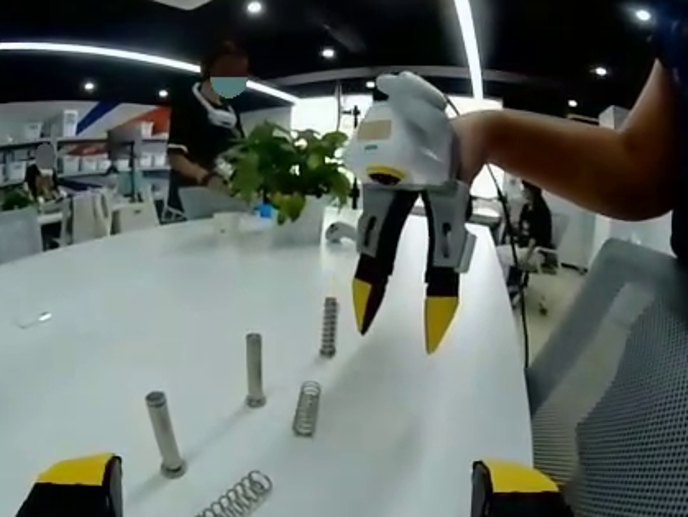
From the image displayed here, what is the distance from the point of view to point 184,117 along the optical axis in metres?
1.28

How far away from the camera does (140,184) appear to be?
12.084 feet

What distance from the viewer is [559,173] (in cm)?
28.4

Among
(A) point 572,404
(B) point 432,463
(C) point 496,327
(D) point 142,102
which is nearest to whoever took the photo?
(B) point 432,463

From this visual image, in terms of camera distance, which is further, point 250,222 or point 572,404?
point 250,222

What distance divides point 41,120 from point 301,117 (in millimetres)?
4152

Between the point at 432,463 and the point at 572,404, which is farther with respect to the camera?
the point at 572,404

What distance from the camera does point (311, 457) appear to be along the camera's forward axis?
7.66 inches

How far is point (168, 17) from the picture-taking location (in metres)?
2.81

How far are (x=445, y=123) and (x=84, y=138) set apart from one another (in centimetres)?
523.3

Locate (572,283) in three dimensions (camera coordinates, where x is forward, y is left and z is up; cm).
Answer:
(379.5, -297.7, -21.7)

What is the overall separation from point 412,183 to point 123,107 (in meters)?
5.46

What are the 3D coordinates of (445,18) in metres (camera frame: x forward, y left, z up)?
(3.092, -1.204, 2.706)

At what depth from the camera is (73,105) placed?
340.0 cm

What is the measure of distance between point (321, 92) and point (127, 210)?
12.924 feet

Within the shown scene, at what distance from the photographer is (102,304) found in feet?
1.36

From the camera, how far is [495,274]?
0.72 meters

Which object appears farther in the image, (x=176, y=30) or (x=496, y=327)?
(x=176, y=30)

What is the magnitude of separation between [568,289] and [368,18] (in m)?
3.85

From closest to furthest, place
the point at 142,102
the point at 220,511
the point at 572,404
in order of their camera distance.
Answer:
the point at 220,511 < the point at 572,404 < the point at 142,102

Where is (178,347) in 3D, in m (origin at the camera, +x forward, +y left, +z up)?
(0.318, 0.170, -0.089)

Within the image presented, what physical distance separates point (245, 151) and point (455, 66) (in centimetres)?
448.6

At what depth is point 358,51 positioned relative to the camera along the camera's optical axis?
417.9 centimetres
